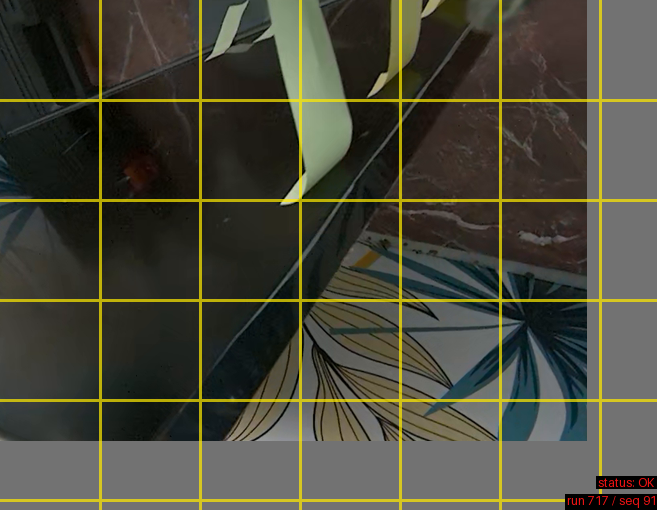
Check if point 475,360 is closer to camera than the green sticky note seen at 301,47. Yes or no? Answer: No
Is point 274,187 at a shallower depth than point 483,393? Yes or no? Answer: Yes
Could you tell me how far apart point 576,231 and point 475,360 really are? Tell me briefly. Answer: Somewhere around 0.165 meters.
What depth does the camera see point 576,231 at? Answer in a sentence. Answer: The depth is 0.639 meters.
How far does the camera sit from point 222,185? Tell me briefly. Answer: Roughly 0.201 meters.
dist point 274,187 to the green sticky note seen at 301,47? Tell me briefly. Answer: Best guess: 0.042 meters.
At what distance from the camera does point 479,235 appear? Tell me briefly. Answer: 0.696 meters from the camera.
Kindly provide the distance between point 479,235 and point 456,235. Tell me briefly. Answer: About 0.027 meters.
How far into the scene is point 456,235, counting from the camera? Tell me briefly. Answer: 0.711 meters.
